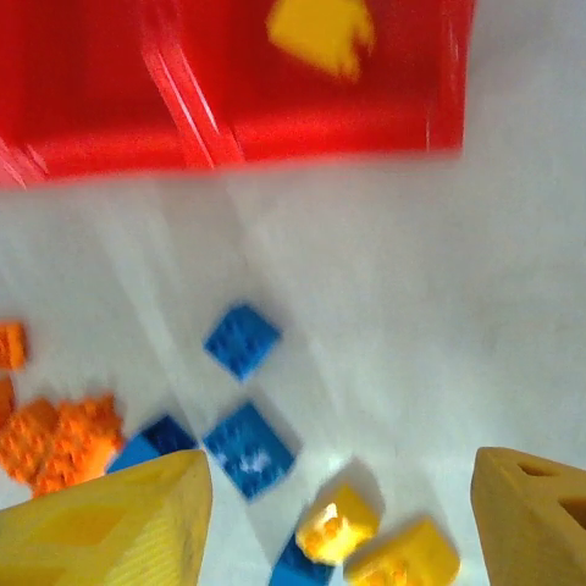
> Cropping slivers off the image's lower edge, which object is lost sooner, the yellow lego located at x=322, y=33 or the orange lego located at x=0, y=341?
the orange lego
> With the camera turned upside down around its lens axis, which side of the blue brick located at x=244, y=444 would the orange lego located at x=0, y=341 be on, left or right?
right
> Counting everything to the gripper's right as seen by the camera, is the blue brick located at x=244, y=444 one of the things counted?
no
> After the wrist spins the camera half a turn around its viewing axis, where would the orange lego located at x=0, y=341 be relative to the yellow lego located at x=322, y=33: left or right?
right
